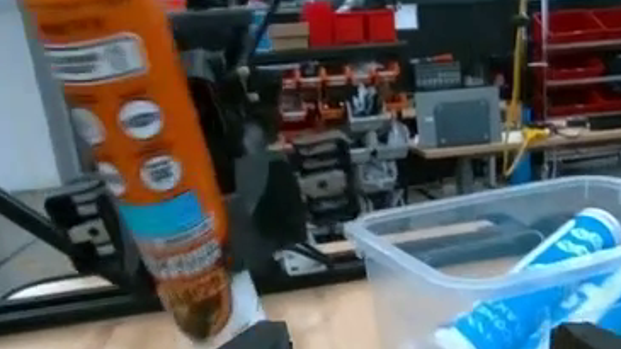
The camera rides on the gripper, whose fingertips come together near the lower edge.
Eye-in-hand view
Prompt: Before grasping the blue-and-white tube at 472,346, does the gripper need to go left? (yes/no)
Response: No.

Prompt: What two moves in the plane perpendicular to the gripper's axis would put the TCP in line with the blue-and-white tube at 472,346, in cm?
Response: 5.7 right, 13.5 down

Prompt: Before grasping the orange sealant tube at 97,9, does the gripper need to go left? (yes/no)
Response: Yes.

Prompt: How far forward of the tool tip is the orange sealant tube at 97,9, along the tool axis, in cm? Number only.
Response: 13.0

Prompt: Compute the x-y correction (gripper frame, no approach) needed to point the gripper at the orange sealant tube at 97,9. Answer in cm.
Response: 11.4 left, 6.5 up

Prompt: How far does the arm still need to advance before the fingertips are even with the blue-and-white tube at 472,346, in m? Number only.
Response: 0.216

